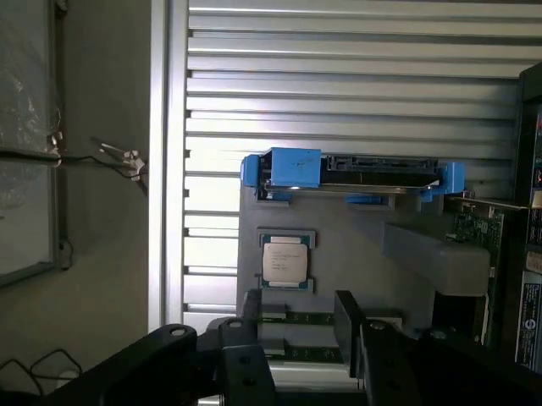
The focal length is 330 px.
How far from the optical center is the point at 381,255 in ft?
1.085

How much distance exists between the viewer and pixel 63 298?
1.197 m

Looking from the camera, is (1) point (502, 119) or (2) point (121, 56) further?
(2) point (121, 56)

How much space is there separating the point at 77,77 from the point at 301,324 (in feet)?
3.977

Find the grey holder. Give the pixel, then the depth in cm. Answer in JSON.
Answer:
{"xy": [356, 245], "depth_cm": 33.0}

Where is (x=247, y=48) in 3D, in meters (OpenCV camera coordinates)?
(-0.022, -0.158, 0.330)

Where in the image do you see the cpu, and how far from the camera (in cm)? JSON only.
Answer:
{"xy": [284, 261], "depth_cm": 31.9}

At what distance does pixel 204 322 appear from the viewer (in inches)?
13.62

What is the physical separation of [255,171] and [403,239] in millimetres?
163

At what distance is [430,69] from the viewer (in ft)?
1.071

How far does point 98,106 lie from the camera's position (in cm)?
113.7

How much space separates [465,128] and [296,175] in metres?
0.245

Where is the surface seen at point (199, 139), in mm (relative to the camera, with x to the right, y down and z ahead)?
(-72, -69, 337)

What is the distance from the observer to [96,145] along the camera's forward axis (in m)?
1.145

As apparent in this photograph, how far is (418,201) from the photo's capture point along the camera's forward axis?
326 mm

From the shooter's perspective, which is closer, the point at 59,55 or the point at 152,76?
the point at 152,76

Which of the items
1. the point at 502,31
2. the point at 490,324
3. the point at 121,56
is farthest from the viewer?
the point at 121,56

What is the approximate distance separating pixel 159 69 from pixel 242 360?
12.54 inches

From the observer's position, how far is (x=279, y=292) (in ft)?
1.095
